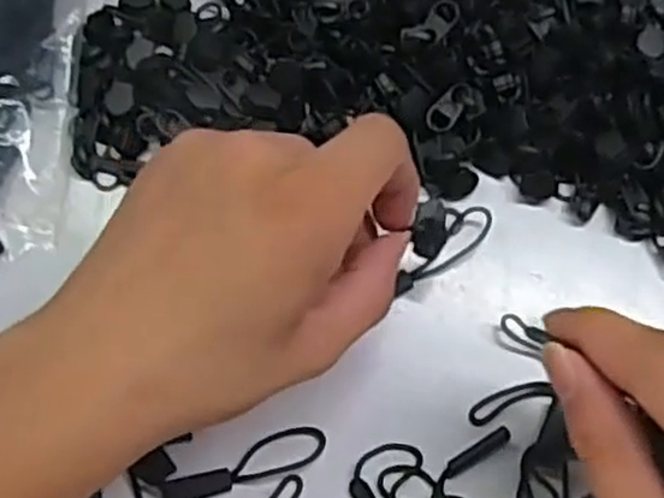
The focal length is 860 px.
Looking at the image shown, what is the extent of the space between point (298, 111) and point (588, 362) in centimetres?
15.2

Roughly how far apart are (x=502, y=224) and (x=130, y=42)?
159 mm

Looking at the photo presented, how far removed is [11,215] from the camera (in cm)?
32.2

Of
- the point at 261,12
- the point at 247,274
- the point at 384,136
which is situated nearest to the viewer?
the point at 247,274

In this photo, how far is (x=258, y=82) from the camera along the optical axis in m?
0.325

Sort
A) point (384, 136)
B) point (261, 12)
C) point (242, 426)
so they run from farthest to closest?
point (261, 12) → point (242, 426) → point (384, 136)

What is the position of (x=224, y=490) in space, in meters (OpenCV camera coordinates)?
(-0.037, 0.083, 0.292)

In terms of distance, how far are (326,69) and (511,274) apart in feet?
0.338

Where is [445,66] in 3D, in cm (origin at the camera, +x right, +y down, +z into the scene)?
(4.2, -6.6, 31.6)

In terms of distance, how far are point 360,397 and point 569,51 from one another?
5.63 inches

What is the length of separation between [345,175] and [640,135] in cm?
12.5

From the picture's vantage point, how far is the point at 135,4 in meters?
0.340

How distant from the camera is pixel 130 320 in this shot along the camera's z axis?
0.226m

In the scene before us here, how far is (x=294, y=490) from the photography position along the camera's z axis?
293 mm

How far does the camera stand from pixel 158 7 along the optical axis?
0.339 m

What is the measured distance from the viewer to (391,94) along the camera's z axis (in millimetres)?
318

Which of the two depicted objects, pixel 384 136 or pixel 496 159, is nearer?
pixel 384 136

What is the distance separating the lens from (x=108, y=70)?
33.1 cm

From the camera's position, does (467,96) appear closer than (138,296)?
No

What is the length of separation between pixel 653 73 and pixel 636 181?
0.125 ft

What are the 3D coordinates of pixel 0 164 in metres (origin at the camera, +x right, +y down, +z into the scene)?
(-0.123, -0.031, 0.321)

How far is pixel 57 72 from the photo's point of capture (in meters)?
0.330

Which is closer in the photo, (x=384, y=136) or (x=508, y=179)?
(x=384, y=136)
